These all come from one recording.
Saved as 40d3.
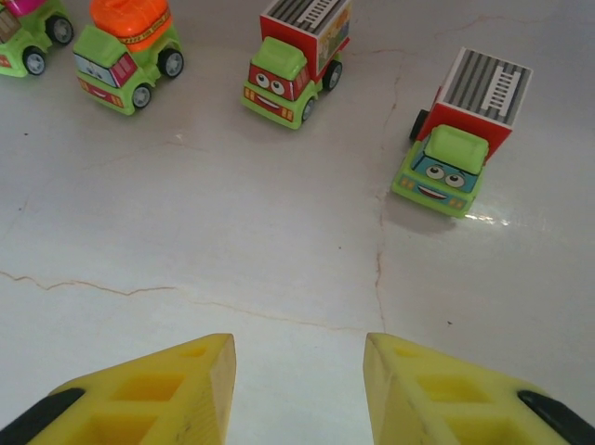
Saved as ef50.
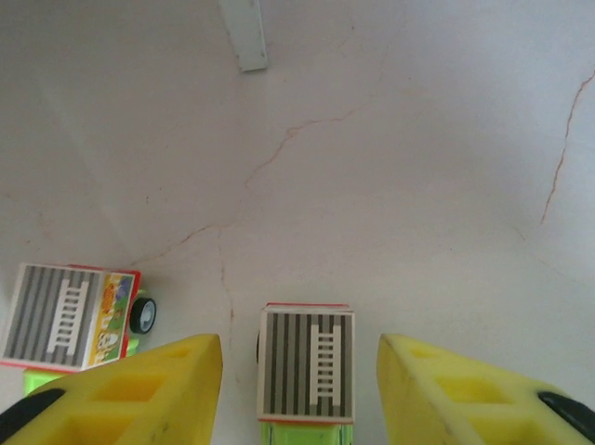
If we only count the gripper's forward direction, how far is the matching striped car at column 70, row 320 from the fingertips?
Approximately 0.4 inches.
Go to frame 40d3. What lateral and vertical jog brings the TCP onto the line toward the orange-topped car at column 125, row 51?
2.8 inches to the left, then 2.7 inches up.
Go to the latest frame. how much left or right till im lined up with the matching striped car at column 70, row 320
2.6 inches to the left.
